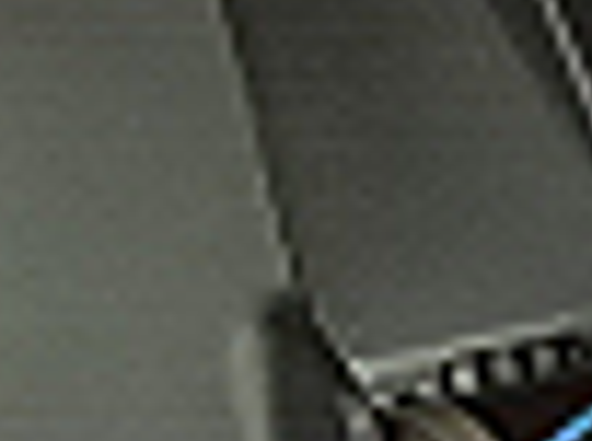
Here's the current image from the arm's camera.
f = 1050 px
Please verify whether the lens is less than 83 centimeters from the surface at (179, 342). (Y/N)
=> Y.
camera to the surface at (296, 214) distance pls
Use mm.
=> ~493 millimeters.
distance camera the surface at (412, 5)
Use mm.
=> ~504 millimeters.
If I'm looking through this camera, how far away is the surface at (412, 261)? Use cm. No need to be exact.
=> ~49 centimeters.
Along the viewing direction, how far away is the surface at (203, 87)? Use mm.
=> ~449 millimeters.
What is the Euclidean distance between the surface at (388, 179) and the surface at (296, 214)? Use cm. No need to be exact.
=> ~5 centimeters.
